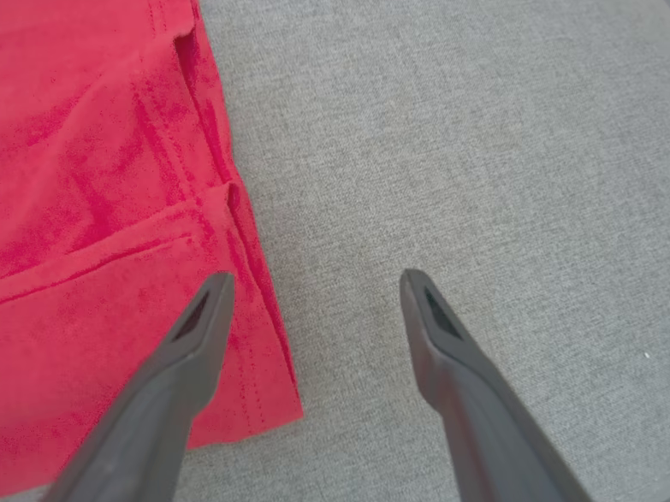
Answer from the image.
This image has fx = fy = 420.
Query: does the point at (607,430) sit further than 37 cm away from the lens
True or false?
Result: false
Query: distance camera the point at (26,365)
Use centimeters. No need to be exact. Answer in a sentence.
Result: The depth is 13 cm.
Query: How far is the point at (531,456) away from the point at (362,103), in centimeters? No need to be exact. Tell me briefly.
Result: approx 15 cm
Query: I'd like to know how much farther the point at (362,103) is than the point at (400,479) from where the camera is. Use centimeters. No need to be exact. Answer in a sentence.
Result: Depth difference is 3 cm.
Query: depth from camera for the point at (531,456)
Use centimeters. No need to be exact. Tell me briefly.
Result: Roughly 6 cm.
Query: How far back from the lens is the point at (525,182), in centimeters? No need to be exact. Answer in a sentence.
Result: The point at (525,182) sits about 17 cm away.
